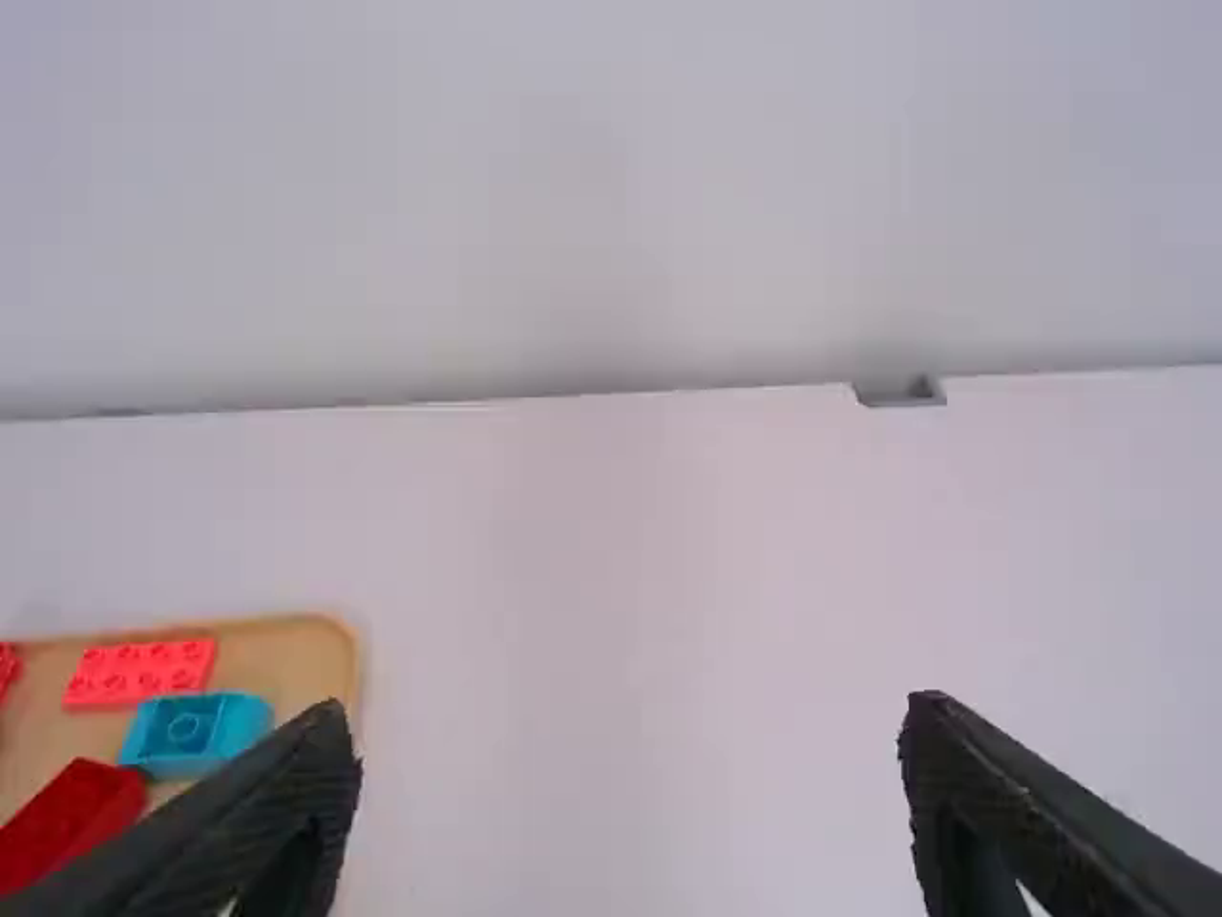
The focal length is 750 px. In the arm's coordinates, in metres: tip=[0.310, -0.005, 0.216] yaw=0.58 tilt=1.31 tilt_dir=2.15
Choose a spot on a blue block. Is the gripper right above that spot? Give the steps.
Blue block: pixel (180, 736)
Going straight down, the gripper lands: below the image
Offset right in the image ≈ -0.204 m
Offset up in the image ≈ 0.124 m
Image right, in the arm's axes = (cos(yaw), sin(yaw)) = (cos(0.58), sin(0.58)) = (0.836, 0.548)
Image up, in the arm's axes = (-sin(yaw), cos(yaw)) = (-0.548, 0.836)
Move = offset right · image right + offset up · image up = -0.204 · (0.836, 0.548) + 0.124 · (-0.548, 0.836) = (-0.238, -0.008) m
New position = tip + move = (0.310, -0.005) + (-0.238, -0.008) = (0.072, -0.013) m
Distance to move = √((-0.238)² + (-0.008)²) = 0.238 m
Lined up (within 0.02 m)? 0.238 ≥ 0.02, so no
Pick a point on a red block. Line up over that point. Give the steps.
Red block: pixel (125, 673)
Going straight down, the gripper lands: below the image
Offset right in the image ≈ -0.253 m
Offset up in the image ≈ 0.163 m
Image right, in the arm's axes = (cos(yaw), sin(yaw)) = (cos(0.58), sin(0.58)) = (0.836, 0.548)
Image up, in the arm's axes = (-sin(yaw), cos(yaw)) = (-0.548, 0.836)
Move = offset right · image right + offset up · image up = -0.253 · (0.836, 0.548) + 0.163 · (-0.548, 0.836) = (-0.301, -0.002) m
New position = tip + move = (0.310, -0.005) + (-0.301, -0.002) = (0.009, -0.007) m
Distance to move = √((-0.301)² + (-0.002)²) = 0.301 m
Lined up before the move (within 0.02 m)? 0.301 ≥ 0.02, so no
